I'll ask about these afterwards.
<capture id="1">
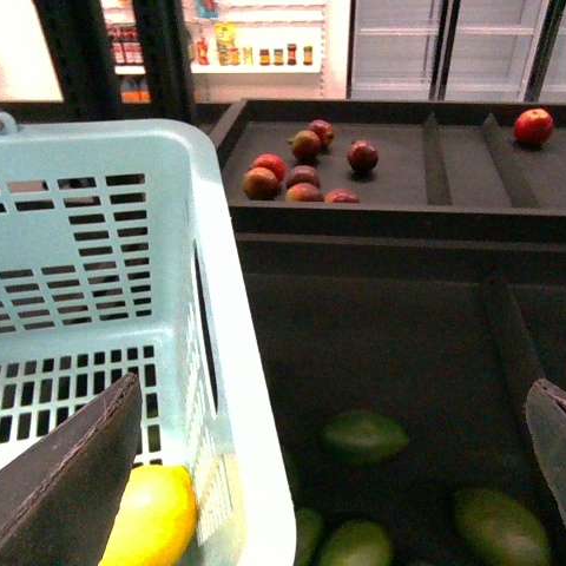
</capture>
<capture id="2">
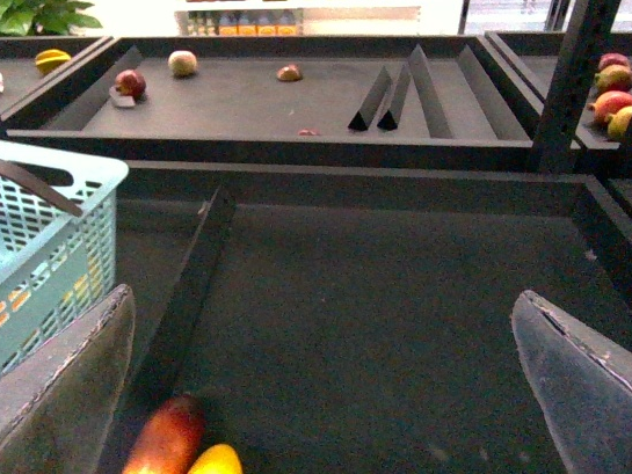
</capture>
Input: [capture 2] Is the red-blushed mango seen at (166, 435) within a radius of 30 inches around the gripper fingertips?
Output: Yes.
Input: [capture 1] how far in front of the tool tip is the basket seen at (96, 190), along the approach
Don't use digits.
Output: Nine inches.
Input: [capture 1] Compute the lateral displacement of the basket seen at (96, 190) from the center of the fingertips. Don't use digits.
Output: Left six inches.
